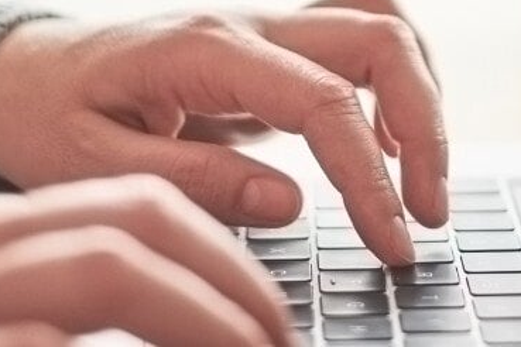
1. Where along the depth axis is the keyboard key @ [429, 296], counting from the camera?
(a) 26 cm (b) 227 cm (c) 54 cm (d) 110 cm
(c)
2. Estimate the distance between the camera and the point at [345, 172].
(a) 54 cm (b) 33 cm
(a)
3. Could you estimate how far the point at [228, 45] is from the camera?
(a) 57 cm (b) 97 cm
(a)
4. Say how far the point at [122, 52] is from the keyboard key @ [429, 296].
(a) 11 cm (b) 23 cm
(a)
5. What's the depth to the point at [122, 52]?
(a) 37 cm (b) 94 cm (c) 23 cm (d) 59 cm
(d)
6. At what distance from the camera does the point at [81, 57] appear?
(a) 93 cm (b) 60 cm
(b)
